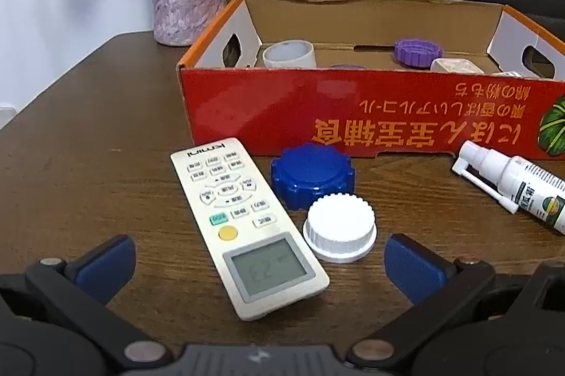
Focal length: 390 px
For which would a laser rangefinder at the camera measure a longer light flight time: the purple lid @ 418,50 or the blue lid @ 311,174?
the purple lid
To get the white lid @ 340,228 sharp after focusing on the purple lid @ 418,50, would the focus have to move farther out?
no
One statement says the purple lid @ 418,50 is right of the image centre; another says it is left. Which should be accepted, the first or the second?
the first
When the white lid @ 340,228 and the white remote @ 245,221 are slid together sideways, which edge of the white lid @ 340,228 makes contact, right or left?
left
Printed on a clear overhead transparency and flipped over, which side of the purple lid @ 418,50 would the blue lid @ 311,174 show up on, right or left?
right
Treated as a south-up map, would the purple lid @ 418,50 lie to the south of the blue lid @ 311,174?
yes
